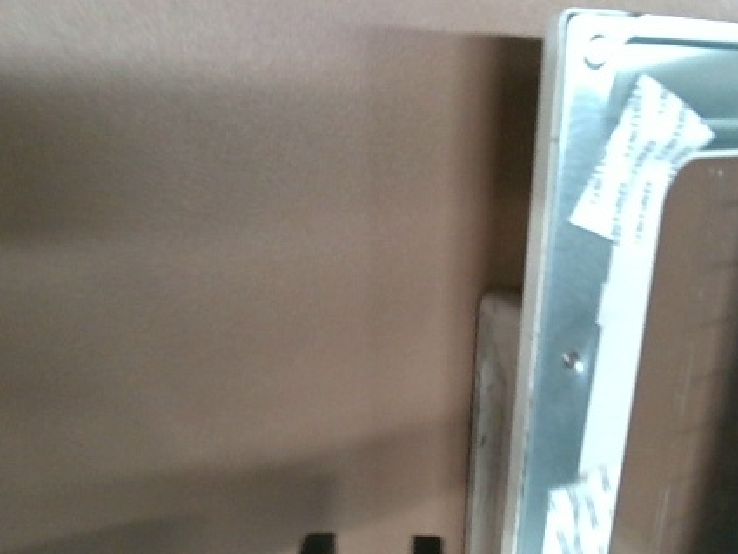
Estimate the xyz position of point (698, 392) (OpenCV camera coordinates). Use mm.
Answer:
(138, 48, 266)

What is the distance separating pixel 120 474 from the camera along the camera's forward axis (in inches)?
6.43

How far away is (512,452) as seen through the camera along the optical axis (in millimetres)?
180

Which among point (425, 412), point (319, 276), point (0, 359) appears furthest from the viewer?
point (425, 412)

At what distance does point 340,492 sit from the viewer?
19.5cm

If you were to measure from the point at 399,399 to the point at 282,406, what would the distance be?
3.6 cm

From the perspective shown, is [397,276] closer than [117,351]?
No

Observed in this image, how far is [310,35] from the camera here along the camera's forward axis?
15.9 cm

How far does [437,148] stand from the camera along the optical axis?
18.1 cm

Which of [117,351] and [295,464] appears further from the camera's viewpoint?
[295,464]

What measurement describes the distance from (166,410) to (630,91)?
0.13m

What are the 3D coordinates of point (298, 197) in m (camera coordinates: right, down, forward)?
(-0.017, -0.019, 0.167)

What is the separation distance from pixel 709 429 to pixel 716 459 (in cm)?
1.9

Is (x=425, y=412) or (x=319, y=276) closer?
(x=319, y=276)

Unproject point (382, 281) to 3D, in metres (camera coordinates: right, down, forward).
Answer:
(0.004, 0.001, 0.184)

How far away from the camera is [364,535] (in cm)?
20.4

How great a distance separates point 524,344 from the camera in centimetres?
16.9

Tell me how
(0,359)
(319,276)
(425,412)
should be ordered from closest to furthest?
(0,359), (319,276), (425,412)

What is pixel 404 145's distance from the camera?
177mm

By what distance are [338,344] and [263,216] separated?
0.04 metres

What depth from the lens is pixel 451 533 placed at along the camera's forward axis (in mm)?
221

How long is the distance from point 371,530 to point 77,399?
0.10 metres
